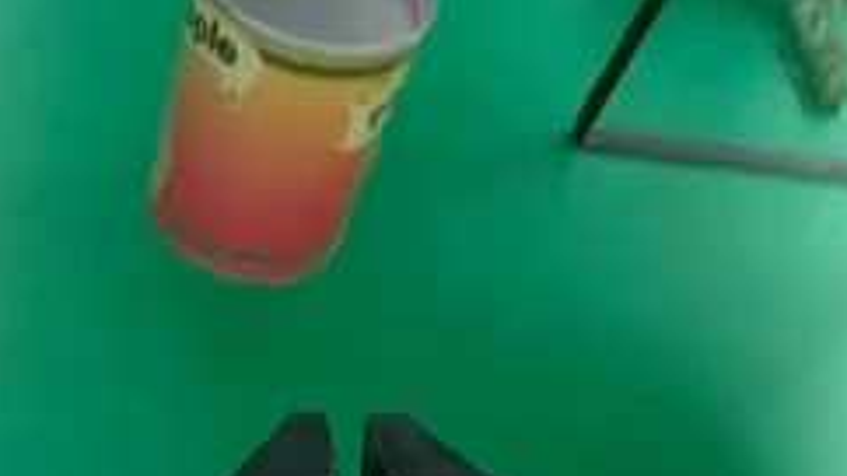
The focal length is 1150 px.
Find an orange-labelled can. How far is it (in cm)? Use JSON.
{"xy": [288, 89], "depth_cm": 30.4}
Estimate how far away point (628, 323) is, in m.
0.386
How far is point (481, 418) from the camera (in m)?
0.347
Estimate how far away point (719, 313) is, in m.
0.399
